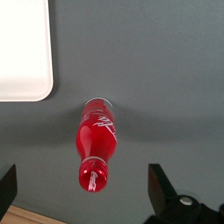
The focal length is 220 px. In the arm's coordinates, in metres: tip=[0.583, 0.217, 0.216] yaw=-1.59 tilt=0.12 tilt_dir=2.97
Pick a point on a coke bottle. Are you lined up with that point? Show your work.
Coke bottle: pixel (96, 146)
Where the gripper would land: (90, 89)
Error right in the picture ~ 0.011 m
Error up in the picture ~ -0.030 m
Picture right, in the arm's axes = (cos(yaw), sin(yaw)) = (cos(-1.59), sin(-1.59)) = (-0.019, -1.000)
Picture up, in the arm's axes = (-sin(yaw), cos(yaw)) = (1.000, -0.019)
Move = error right * picture right + error up * picture up = 0.011 * (-0.019, -1.000) + (-0.030) * (1.000, -0.019) = (-0.030, -0.010) m
Goal = tip + move = (0.583, 0.217) + (-0.030, -0.010) = (0.553, 0.207) m
Distance to move = sqrt((-0.030)**2 + (-0.010)**2) = 0.032 m
Lined up (within 0.02 m)? 0.032 >= 0.02, so no
